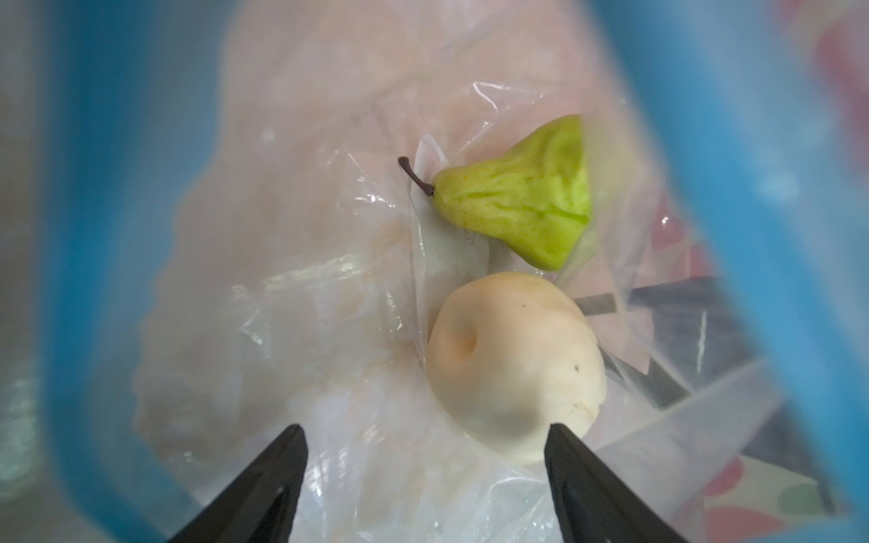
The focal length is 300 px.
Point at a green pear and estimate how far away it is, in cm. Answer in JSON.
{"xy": [520, 197], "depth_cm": 12.9}
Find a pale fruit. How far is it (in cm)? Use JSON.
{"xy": [514, 360], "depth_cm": 10.9}
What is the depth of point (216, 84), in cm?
10.1
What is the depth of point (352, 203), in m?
0.129
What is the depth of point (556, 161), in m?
0.126
